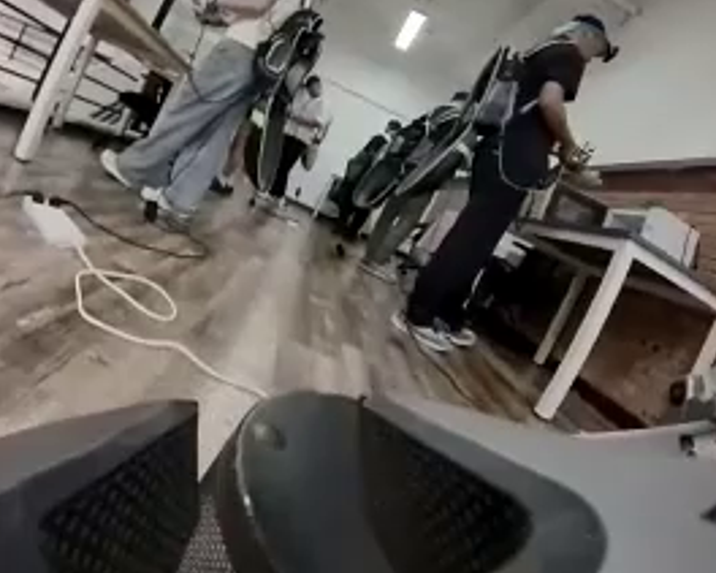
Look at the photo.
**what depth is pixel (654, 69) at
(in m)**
2.40 m

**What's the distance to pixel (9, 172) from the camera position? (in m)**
1.00 m

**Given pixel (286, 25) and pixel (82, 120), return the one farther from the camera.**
Pixel (82, 120)

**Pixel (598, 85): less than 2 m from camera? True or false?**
False

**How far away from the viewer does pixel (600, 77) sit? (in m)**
3.05 m

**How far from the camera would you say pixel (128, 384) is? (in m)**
0.56 m

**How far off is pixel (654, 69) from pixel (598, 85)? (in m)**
0.68 m

